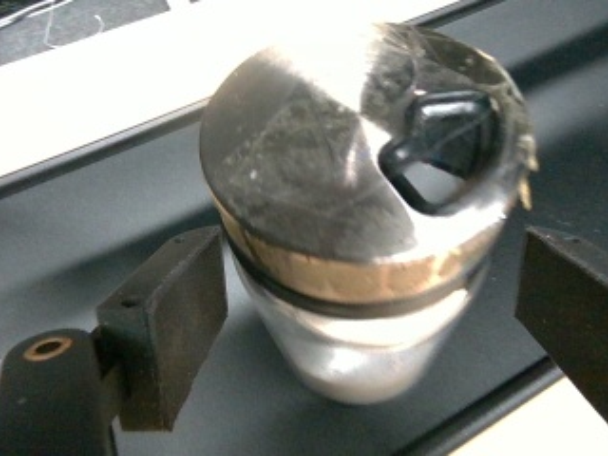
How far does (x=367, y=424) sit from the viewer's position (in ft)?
0.53

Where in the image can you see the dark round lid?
[363, 223]

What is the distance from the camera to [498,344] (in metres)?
0.17

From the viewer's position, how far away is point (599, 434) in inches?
5.96

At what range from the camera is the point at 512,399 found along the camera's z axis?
0.16 m

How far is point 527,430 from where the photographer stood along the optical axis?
156mm

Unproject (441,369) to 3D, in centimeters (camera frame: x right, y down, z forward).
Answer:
(5.7, 5.9, 16.7)

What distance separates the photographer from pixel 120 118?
27.5 centimetres

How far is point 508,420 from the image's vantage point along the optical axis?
0.517ft

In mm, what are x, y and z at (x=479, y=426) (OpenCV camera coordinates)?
(68, 76, 153)

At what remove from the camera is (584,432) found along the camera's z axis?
152 millimetres
